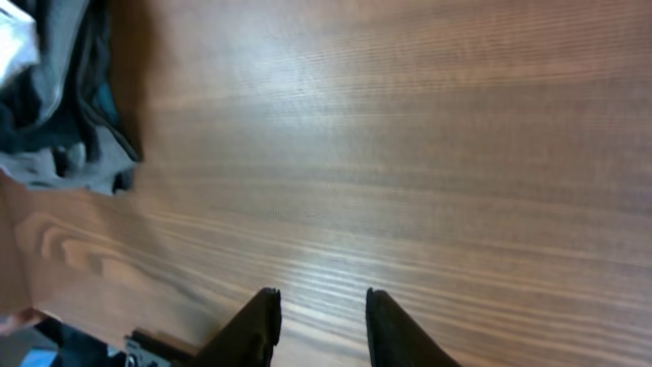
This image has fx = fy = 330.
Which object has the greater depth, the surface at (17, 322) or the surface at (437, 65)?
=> The surface at (17, 322).
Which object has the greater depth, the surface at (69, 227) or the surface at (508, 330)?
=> The surface at (69, 227).
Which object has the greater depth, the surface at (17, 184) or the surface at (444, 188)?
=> The surface at (17, 184).
